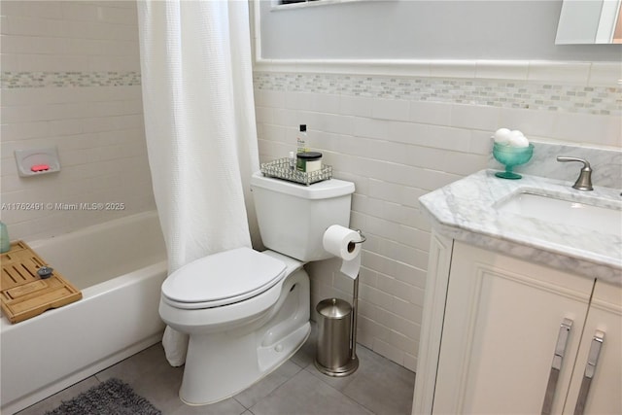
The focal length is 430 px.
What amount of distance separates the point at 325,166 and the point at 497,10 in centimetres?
87

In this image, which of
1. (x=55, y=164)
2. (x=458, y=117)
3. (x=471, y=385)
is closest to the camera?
(x=471, y=385)

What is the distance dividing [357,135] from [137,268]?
4.83ft

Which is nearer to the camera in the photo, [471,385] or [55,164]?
[471,385]

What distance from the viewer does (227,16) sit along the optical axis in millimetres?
1801

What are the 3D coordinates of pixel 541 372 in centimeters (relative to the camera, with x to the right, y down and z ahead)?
(52, 38, 98)

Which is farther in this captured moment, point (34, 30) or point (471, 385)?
point (34, 30)

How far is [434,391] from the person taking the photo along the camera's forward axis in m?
1.20

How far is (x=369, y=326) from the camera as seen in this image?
6.42 ft

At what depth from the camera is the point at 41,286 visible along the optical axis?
1666 millimetres

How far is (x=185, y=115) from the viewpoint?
67.3 inches

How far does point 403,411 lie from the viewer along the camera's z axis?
1632mm

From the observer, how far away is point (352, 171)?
1.85 meters

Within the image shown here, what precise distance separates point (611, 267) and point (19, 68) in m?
2.28

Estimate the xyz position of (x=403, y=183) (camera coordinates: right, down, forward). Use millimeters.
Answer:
(361, -94, 1688)

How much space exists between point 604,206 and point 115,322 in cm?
174

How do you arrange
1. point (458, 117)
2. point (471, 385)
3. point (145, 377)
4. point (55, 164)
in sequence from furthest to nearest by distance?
point (55, 164) > point (145, 377) > point (458, 117) > point (471, 385)

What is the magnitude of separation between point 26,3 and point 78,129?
58cm

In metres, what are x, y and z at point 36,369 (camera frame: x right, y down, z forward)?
(-0.99, 0.58, 1.56)

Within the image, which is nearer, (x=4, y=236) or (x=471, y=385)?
(x=471, y=385)

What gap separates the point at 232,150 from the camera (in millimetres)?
1845

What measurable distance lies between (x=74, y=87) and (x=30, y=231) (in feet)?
2.39

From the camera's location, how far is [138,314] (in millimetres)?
1819
